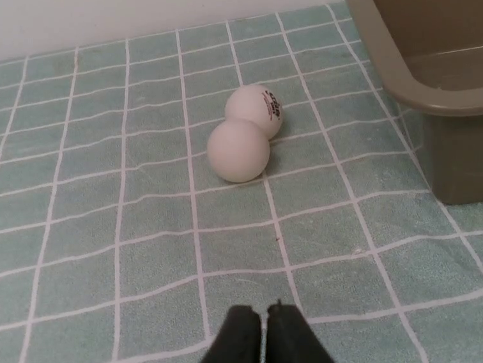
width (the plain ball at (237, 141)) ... 4 cm
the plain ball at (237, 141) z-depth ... 35 cm
